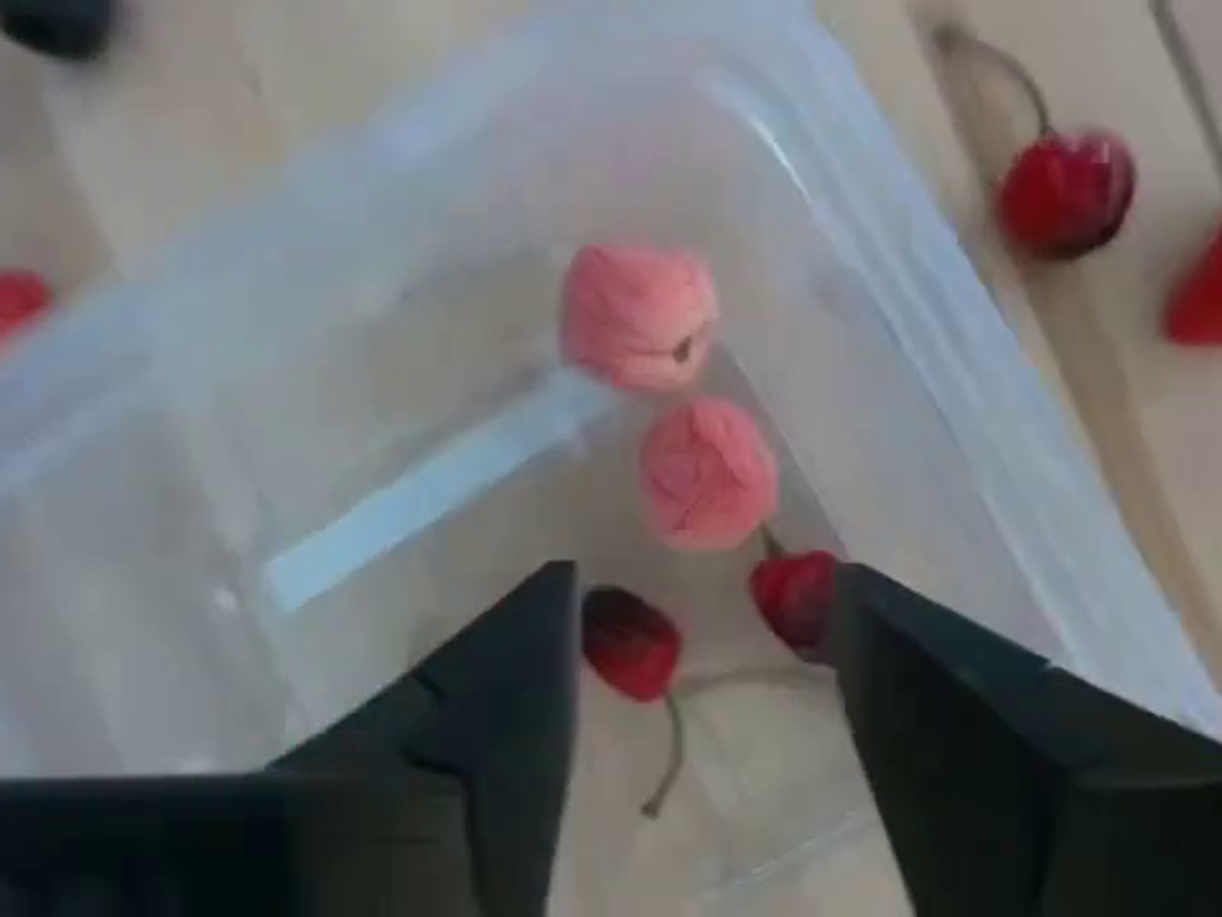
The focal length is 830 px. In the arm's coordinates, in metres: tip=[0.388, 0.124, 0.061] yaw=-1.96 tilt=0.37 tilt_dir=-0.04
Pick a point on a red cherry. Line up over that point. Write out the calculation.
Red cherry: at (1073, 177)
Going straight down, the gripper lands at: (743, 545)
Gap right in the picture ≈ 0.061 m
Gap up in the picture ≈ 0.072 m
Picture right, in the arm's axes = (cos(yaw), sin(yaw)) = (cos(-1.96), sin(-1.96)) = (-0.379, -0.925)
Picture up, in the arm's axes = (-sin(yaw), cos(yaw)) = (0.925, -0.379)
Move = gap right · picture right + gap up · picture up = 0.061 · (-0.379, -0.925) + 0.072 · (0.925, -0.379) = (0.043, -0.084) m
New position = tip + move = (0.388, 0.124) + (0.043, -0.084) = (0.431, 0.040) m
Distance to move = √(0.043² + (-0.084)²) = 0.094 m
Already lined up (within 0.02 m)? 0.094 ≥ 0.02, so no
